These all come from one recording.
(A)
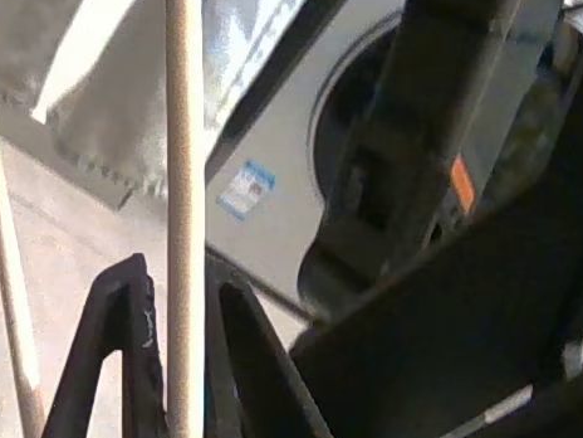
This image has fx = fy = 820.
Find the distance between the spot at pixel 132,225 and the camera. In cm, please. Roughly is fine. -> about 155 cm
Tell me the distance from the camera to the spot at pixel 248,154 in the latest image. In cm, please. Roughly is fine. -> about 158 cm
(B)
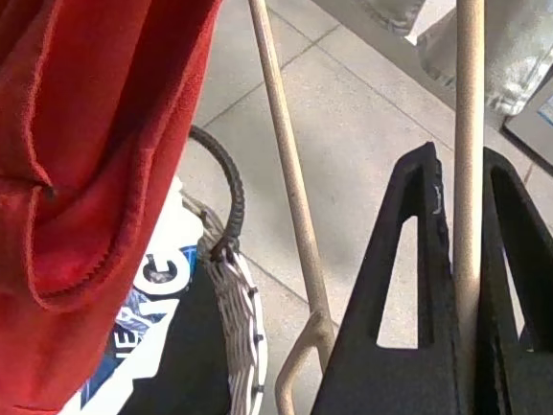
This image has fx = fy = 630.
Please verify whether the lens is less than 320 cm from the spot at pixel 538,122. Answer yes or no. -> yes
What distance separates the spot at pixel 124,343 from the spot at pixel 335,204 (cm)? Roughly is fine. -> about 69 cm
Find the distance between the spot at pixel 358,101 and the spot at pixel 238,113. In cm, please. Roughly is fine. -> about 30 cm
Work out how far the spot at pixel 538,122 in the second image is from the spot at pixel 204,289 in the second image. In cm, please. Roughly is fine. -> about 118 cm
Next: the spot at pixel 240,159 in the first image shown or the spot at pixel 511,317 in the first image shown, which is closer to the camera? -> the spot at pixel 511,317 in the first image shown
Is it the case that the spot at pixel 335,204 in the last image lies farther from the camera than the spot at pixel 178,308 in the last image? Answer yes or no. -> yes
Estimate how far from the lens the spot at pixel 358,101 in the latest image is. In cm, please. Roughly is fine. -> about 136 cm
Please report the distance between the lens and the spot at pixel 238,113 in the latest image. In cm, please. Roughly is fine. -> about 121 cm
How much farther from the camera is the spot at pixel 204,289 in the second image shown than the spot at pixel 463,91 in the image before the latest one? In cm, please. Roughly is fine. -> 12 cm
